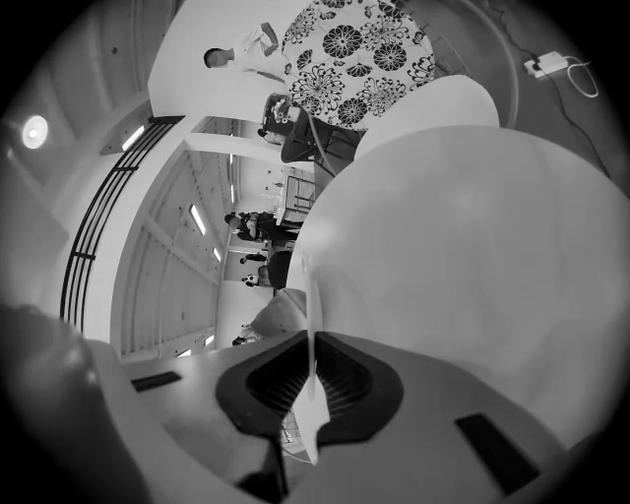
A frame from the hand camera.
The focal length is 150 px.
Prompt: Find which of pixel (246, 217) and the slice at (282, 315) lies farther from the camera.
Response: Pixel (246, 217).

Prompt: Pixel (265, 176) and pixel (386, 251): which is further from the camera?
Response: Pixel (265, 176).

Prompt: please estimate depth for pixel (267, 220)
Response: About 2.33 metres.

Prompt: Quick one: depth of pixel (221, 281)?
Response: About 4.27 metres.

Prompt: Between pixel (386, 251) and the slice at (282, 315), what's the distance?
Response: About 0.11 metres.

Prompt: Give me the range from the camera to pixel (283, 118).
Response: About 0.74 metres.

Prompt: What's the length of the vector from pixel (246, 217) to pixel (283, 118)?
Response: About 1.75 metres.

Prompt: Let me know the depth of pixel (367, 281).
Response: About 0.12 metres.

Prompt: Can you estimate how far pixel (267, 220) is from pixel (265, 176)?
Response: About 3.42 metres.

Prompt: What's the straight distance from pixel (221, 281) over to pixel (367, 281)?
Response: About 5.19 metres.

